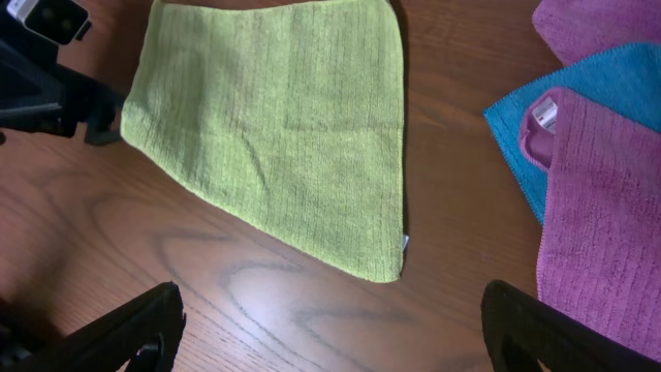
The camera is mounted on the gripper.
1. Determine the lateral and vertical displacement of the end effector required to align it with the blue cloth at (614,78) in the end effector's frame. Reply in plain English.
The in-plane displacement from the gripper axis to the blue cloth at (614,78) amounts to 234 mm right and 38 mm up.
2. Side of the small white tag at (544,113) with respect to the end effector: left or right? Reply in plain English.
The small white tag at (544,113)? right.
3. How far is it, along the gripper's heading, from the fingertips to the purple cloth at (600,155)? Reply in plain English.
Roughly 167 mm ahead of the tips.
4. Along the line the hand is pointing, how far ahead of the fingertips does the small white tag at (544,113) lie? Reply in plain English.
The small white tag at (544,113) is 214 mm ahead.
